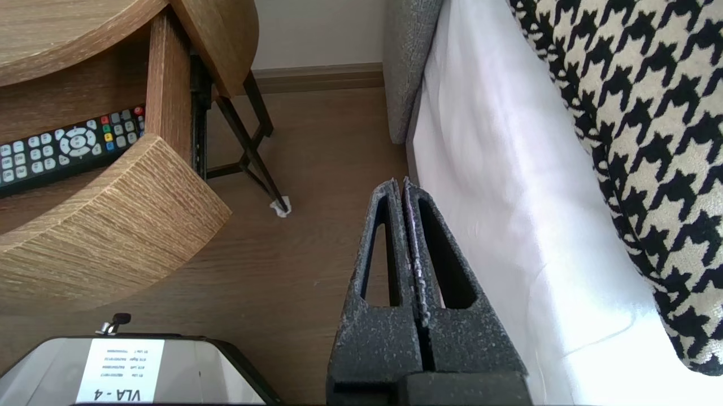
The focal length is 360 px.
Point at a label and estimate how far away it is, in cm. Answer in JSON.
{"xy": [124, 358], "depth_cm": 49.5}
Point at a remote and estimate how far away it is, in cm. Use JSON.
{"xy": [76, 148], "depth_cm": 34.7}
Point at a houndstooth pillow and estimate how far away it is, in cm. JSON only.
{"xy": [631, 51], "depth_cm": 19.2}
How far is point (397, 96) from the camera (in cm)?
66.6
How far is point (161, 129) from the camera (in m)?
0.30
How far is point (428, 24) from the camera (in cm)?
46.7
